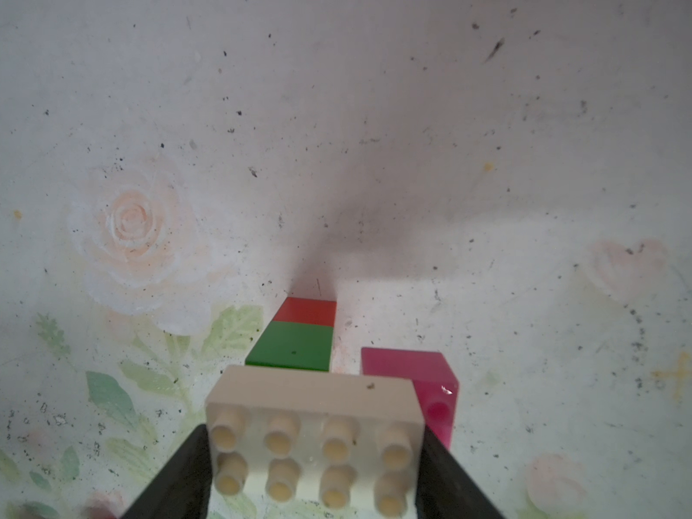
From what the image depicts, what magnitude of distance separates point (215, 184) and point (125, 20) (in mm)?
97

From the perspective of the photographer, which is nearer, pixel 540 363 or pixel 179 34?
pixel 179 34

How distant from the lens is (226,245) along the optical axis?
0.175 meters

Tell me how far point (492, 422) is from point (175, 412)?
216mm

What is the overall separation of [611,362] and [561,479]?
0.077 metres

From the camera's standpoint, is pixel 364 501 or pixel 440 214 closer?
pixel 364 501

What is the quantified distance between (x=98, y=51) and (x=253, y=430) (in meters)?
0.214

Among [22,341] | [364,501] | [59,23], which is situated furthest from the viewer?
[22,341]

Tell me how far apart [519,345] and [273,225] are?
0.158 m

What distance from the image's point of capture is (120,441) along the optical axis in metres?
0.204

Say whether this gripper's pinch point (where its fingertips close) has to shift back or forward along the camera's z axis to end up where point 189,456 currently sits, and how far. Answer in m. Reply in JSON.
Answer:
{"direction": "back", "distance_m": 0.021}

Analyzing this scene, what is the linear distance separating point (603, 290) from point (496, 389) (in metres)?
0.076

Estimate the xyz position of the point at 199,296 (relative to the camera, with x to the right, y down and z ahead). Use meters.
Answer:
(-0.098, 0.023, 0.181)

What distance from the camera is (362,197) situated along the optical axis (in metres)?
0.169

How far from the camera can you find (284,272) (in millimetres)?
177

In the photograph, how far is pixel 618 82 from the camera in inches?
6.18

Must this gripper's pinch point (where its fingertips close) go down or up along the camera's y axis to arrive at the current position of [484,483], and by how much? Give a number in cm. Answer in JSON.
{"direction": "down", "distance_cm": 8.3}

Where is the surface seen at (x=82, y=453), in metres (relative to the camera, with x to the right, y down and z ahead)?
(-0.216, 0.148, 0.208)

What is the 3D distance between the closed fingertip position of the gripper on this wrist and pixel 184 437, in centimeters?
17.0

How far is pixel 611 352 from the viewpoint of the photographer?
179 mm

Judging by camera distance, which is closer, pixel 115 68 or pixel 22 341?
pixel 115 68

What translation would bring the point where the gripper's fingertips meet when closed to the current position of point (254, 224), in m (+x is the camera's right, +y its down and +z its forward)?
(-0.046, -0.074, 0.080)

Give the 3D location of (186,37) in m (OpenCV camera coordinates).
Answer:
(-0.089, -0.115, 0.156)

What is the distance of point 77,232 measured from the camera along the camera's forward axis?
177mm

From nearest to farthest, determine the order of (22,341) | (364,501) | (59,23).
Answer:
(364,501) → (59,23) → (22,341)

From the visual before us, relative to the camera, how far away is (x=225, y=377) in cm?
9.0

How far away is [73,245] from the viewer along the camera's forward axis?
0.178 meters
